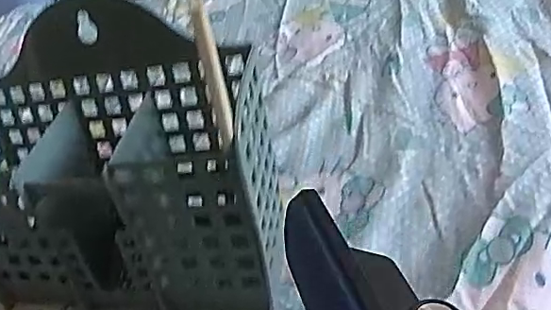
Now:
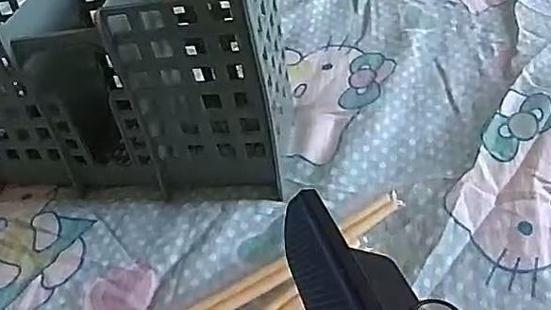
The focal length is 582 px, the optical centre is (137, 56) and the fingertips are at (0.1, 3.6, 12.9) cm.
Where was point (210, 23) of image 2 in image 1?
[209, 180]
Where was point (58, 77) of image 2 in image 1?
[68, 217]
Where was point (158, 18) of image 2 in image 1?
[160, 174]
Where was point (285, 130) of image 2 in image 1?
[278, 260]
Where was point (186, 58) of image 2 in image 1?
[186, 206]
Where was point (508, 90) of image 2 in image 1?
[489, 214]
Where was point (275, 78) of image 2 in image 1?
[269, 217]
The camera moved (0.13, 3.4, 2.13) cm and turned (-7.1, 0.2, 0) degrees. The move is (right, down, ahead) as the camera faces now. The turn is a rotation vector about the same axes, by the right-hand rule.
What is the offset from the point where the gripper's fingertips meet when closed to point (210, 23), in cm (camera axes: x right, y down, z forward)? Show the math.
Same point in image 1: (209, 180)
Lens distortion: small
Without the rotation = (209, 180) rotated by (7.1, -0.2, 0) degrees = (206, 106)
Parallax in y = 106 − 23 = 83 px
Pixels from centre = 106 − 56 = 50 px
Depth = (focal length × move down − pixels from centre × move ahead) ÷ parallax = (582 × 3.4 − 50 × 2.13) ÷ 83 = (1978.8 − 106.5) ÷ 83 = 1872.3 ÷ 83 = 22.6 cm
Right of the camera = (x − centre x) × depth ÷ focal length = (210 − 137) × 22.6 ÷ 582 = 2.8 cm
Down from the camera = (y − centre y) × depth ÷ focal length = (23 − 56) × 22.6 ÷ 582 = -1.3 cm
From the fingertips = (right, down, depth) − fingertips = (2.8, -1.3, 22.6) − (0.1, 3.6, 12.9) = (2.7, -4.9, 9.7) cm
Would the fingertips close on that exact spot? no
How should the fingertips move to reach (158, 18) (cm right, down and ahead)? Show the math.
Same point in image 1: (160, 174)
Lens distortion: small
Without the rotation = (160, 174) rotated by (7.1, -0.2, 0) degrees = (158, 100)
Parallax in y = 100 − 18 = 82 px
Pixels from centre = 100 − 56 = 44 px
Depth = (focal length × move down − pixels from centre × move ahead) ÷ parallax = (582 × 3.4 − 44 × 2.13) ÷ 82 = (1978.8 − 93.72) ÷ 82 = 1885.08 ÷ 82 = 23.0 cm
Right of the camera = (x − centre x) × depth ÷ focal length = (158 − 137) × 23.0 ÷ 582 = 0.8 cm
Down from the camera = (y − centre y) × depth ÷ focal length = (18 − 56) × 23.0 ÷ 582 = -1.5 cm
From the fingertips = (right, down, depth) − fingertips = (0.8, -1.5, 23.0) − (0.1, 3.6, 12.9) = (0.7, -5.1, 10.1) cm
Would the fingertips close on that exact spot? no
